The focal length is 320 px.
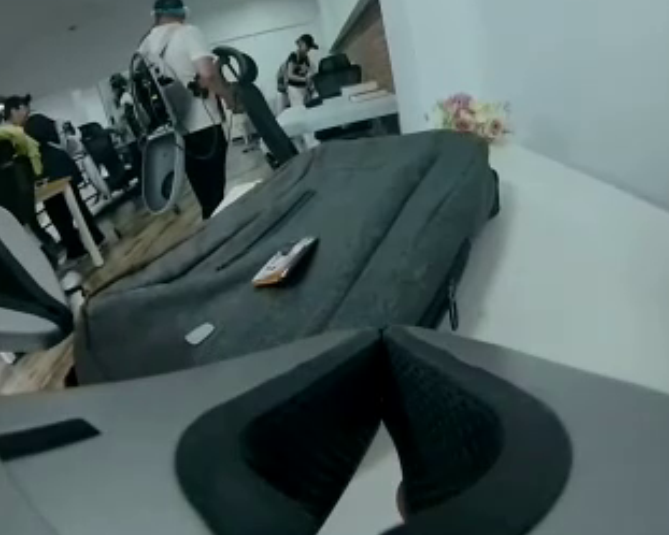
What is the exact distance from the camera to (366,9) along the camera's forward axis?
1.87 m

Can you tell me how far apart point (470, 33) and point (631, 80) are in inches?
24.16

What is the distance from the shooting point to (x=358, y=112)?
1545 millimetres

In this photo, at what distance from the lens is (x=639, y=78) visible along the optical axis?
319 mm

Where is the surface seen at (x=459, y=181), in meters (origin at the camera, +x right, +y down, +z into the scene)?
(0.112, -0.074, 0.269)

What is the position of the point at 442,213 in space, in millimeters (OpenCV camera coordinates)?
(85, -40, 246)

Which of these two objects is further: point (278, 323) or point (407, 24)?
point (407, 24)

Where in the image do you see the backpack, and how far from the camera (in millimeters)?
(330, 235), 319 millimeters

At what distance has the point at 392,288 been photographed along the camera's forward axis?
20.7cm

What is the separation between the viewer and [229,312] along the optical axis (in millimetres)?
281

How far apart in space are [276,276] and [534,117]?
758 mm

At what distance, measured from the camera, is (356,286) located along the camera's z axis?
0.23 metres

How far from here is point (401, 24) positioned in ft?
2.79

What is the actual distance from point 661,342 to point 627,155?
48.0 cm

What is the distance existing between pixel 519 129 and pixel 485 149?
23.96 inches

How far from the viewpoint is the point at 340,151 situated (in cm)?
44.8

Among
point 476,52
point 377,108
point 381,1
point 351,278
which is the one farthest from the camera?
point 377,108

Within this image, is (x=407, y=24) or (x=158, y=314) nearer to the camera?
(x=158, y=314)
